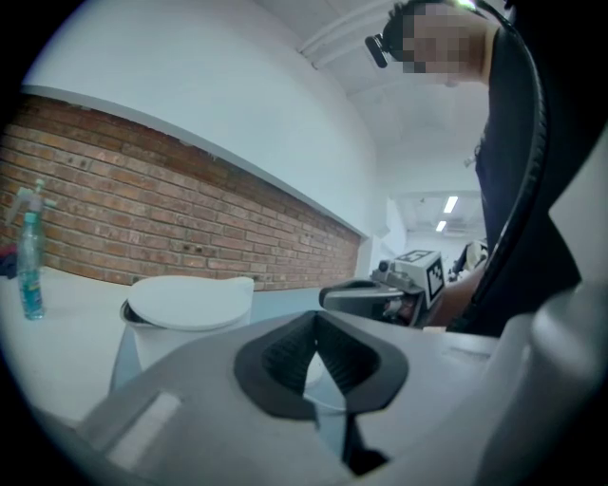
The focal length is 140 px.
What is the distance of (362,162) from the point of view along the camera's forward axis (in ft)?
5.376

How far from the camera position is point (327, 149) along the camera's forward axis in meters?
1.080

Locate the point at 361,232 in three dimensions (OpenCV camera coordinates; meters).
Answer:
(0.649, -0.105, 1.647)

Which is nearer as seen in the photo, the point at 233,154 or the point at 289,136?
the point at 233,154

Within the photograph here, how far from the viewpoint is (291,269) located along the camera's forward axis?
1008mm

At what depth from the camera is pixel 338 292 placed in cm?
15.4

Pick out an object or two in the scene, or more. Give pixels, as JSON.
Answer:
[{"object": "kettle", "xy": [181, 318]}]

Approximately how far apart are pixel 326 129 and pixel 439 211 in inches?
176.09

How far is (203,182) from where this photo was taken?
570 mm

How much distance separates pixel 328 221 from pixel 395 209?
314.1 centimetres

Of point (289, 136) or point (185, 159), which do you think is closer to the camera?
point (185, 159)

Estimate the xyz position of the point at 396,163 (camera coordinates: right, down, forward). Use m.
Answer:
(1.403, -1.215, 1.874)

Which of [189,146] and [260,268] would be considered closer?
[189,146]

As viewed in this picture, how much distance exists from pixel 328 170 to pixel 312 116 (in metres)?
0.465

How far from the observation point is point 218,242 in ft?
2.110

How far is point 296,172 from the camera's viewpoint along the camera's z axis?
853 millimetres

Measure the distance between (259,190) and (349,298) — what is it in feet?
2.678

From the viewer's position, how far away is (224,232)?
0.664 meters
